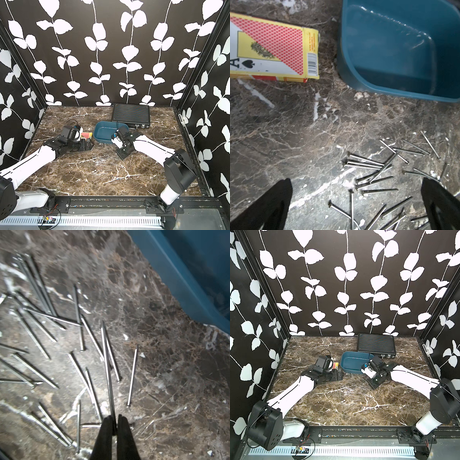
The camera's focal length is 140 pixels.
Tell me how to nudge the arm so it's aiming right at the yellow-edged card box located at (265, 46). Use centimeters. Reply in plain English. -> That's 10.9 cm to the left and 7.8 cm up.
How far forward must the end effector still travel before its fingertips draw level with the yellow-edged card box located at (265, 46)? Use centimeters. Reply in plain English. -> Close to 11.3 cm.
